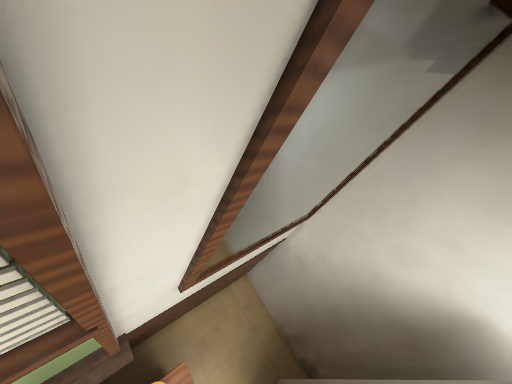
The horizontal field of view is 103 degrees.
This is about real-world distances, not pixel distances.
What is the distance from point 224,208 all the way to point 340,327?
1963 mm

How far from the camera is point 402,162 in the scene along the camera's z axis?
47.56 inches

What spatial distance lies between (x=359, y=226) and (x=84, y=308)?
1540 mm

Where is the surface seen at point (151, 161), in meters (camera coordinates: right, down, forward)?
(-0.142, -0.041, 0.279)

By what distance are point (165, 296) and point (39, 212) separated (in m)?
0.982

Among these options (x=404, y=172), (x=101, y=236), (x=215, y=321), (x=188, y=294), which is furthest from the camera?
(x=215, y=321)

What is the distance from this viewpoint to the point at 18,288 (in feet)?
0.931

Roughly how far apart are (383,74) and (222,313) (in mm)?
2646

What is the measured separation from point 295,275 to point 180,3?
2225 mm

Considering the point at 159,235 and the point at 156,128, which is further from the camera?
the point at 159,235

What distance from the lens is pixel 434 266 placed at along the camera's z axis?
3.988ft

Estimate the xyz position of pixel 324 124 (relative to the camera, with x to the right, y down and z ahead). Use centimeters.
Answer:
(15.7, -15.4, 47.0)

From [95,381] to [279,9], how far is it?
151.9 cm

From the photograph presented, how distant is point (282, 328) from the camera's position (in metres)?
2.483

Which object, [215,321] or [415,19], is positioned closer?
[415,19]

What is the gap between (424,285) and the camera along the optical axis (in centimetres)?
127.7

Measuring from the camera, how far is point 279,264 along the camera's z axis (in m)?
2.239

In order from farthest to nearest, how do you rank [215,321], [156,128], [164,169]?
[215,321], [164,169], [156,128]

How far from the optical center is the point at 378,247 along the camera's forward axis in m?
1.426

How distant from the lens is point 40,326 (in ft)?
1.362

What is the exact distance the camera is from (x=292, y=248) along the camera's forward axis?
2.037 meters

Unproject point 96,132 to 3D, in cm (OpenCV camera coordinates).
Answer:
(-16.1, -6.0, 20.8)
